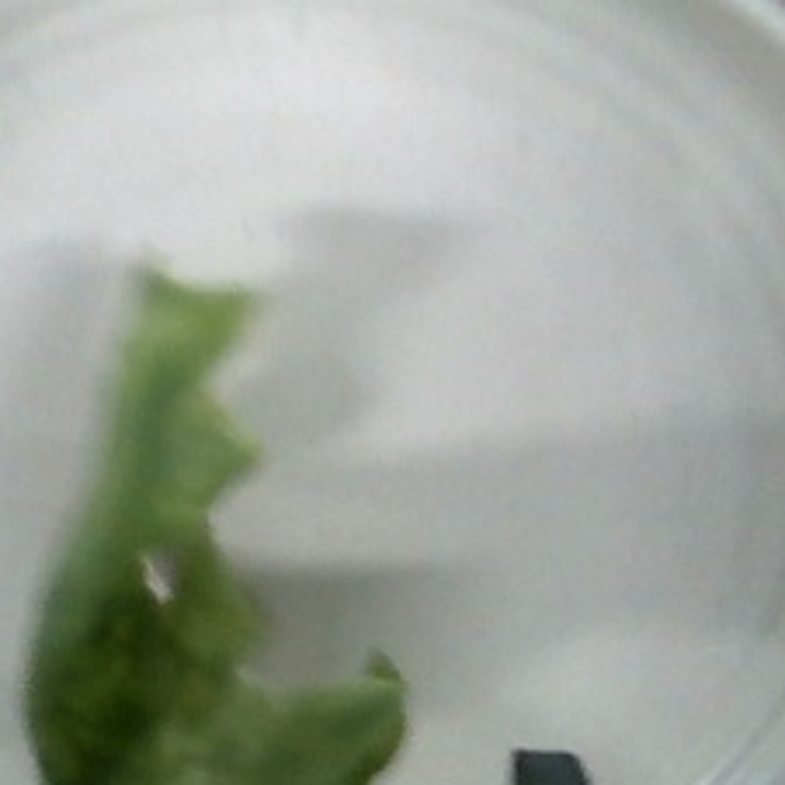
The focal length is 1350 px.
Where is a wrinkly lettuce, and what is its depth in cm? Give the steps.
Location: (199, 783)
Endpoints: (30, 717), (401, 698)
Span in pixels = √((401 − 30)² + (717 − 698)²) = 371 px
Physical span ≈ 5.0 cm
Distance = focal length × physical span ÷ span in pixels = 1350 × 5.0 ÷ 371 = 18.2 cm
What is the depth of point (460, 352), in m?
0.190
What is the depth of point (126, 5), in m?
0.172
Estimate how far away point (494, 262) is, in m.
0.185
